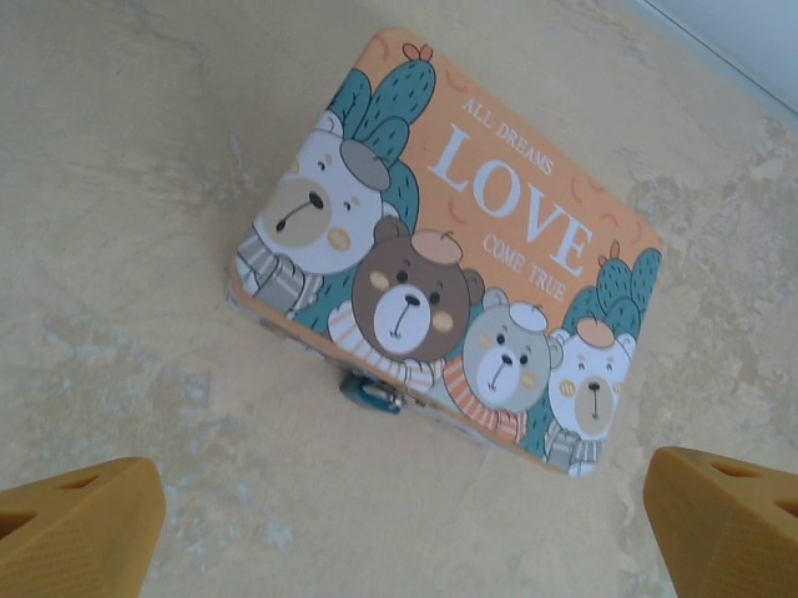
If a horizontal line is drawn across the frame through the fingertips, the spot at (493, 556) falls below it.
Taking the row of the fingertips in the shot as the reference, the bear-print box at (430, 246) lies above it.
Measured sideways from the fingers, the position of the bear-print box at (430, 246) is 10 mm to the right.
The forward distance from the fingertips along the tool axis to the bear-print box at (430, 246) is 114 mm.
